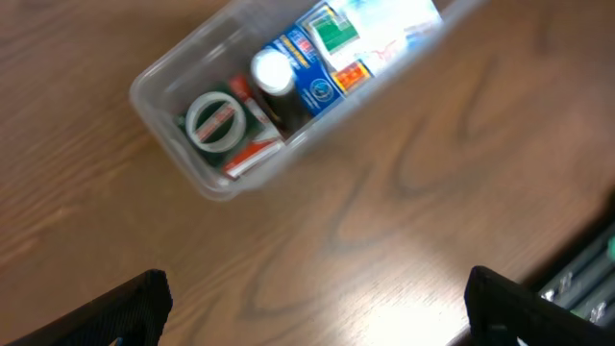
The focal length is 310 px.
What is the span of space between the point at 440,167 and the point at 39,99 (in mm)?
479

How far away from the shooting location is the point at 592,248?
0.323 meters

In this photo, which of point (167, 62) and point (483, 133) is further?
point (483, 133)

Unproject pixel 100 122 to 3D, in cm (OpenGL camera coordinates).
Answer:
(-24.9, 6.1, -36.7)

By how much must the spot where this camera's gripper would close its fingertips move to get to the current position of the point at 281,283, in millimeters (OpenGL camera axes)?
(-30, -84, -242)

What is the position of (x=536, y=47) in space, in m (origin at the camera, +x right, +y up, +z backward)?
(0.256, 0.143, -0.349)

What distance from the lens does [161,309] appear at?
9.8cm

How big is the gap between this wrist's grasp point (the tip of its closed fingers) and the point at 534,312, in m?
0.057

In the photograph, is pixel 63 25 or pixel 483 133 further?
pixel 63 25

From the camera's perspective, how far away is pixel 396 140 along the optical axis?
0.347 metres

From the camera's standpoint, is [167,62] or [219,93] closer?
[167,62]

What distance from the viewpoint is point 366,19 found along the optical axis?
29.6cm

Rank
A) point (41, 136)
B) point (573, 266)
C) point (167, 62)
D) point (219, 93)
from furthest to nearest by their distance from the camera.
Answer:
point (41, 136) → point (573, 266) → point (219, 93) → point (167, 62)

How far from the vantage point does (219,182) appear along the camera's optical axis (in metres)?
0.274

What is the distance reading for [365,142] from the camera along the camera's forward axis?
1.143 feet

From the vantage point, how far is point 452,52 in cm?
35.4

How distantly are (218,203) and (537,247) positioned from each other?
348 millimetres

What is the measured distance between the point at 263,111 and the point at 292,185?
0.088m

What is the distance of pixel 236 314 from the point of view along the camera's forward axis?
1.102 ft

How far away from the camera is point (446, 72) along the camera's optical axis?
0.352m

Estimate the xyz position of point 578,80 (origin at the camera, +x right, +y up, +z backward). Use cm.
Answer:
(29.9, 10.4, -34.3)

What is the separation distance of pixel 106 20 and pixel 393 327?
0.491 metres

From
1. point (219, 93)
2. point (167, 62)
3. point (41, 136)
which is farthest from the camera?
point (41, 136)

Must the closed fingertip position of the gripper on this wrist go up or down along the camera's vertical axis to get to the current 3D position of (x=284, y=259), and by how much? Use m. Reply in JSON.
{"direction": "down", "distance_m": 0.059}

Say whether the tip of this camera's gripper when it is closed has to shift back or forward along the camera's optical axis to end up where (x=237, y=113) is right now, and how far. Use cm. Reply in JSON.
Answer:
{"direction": "forward", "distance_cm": 19.2}

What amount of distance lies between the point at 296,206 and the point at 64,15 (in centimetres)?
37.4

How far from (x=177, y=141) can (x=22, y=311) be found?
289 millimetres
